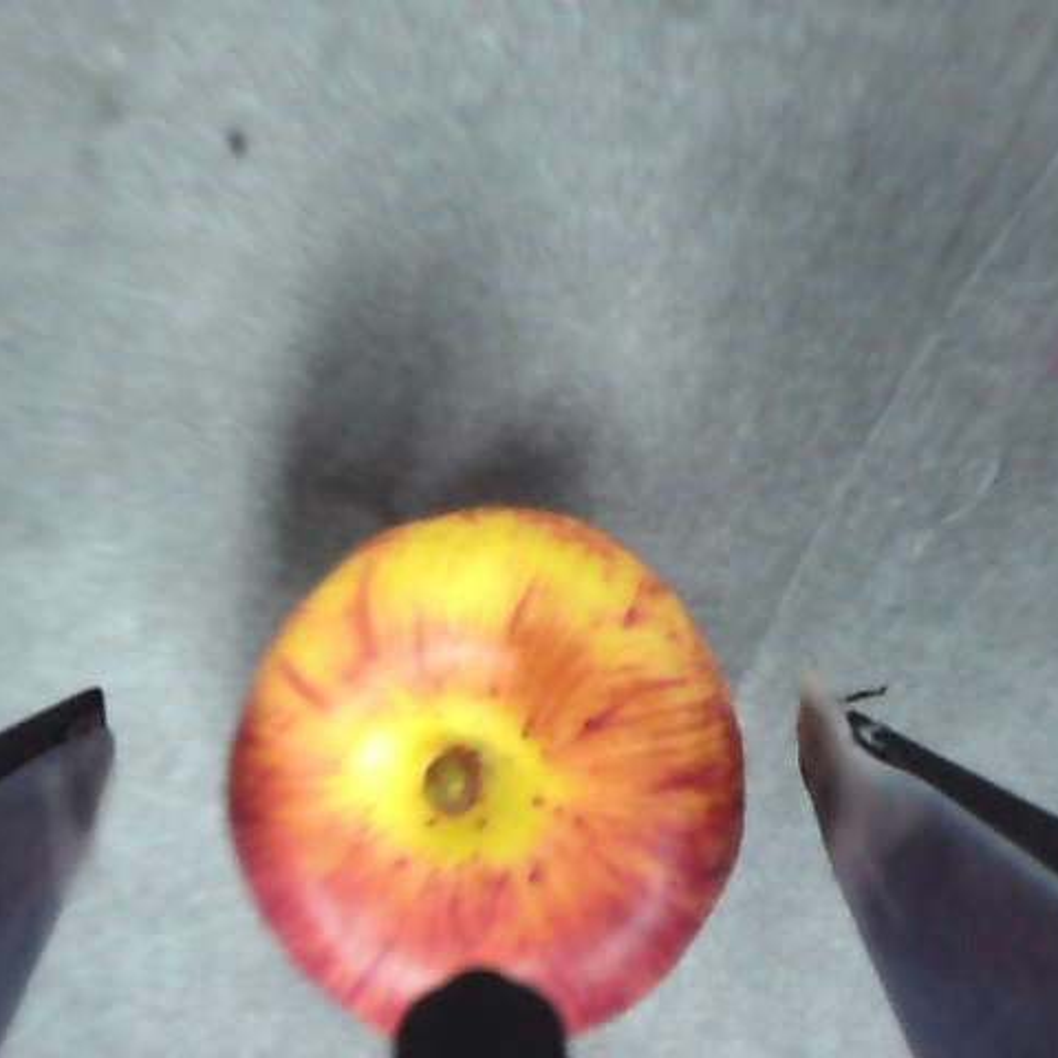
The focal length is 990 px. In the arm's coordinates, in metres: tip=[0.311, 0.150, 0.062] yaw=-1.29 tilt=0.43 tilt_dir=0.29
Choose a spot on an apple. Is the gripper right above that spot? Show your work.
Apple: pixel (483, 772)
Going straight down, the gripper lands at: (464, 717)
Error right in the picture ~ 0.002 m
Error up in the picture ~ -0.005 m
Picture right, in the arm's axes = (cos(yaw), sin(yaw)) = (cos(-1.29), sin(-1.29)) = (0.277, -0.961)
Picture up, in the arm's axes = (-sin(yaw), cos(yaw)) = (0.961, 0.277)
Move = error right * picture right + error up * picture up = 0.002 * (0.277, -0.961) + (-0.005) * (0.961, 0.277) = (-0.004, -0.003) m
Goal = tip + move = (0.311, 0.150) + (-0.004, -0.003) = (0.307, 0.147) m
Distance to move = sqrt((-0.004)**2 + (-0.003)**2) = 0.005 m
Lined up (within 0.02 m)? 0.005 < 0.02, so yes
